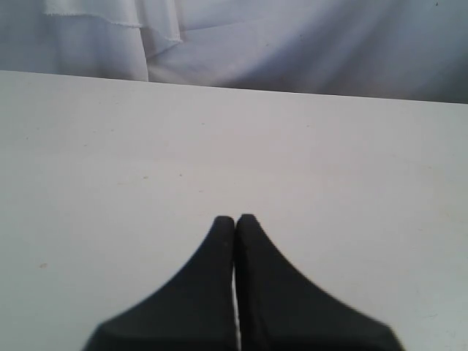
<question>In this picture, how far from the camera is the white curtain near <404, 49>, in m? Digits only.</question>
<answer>0.816</answer>
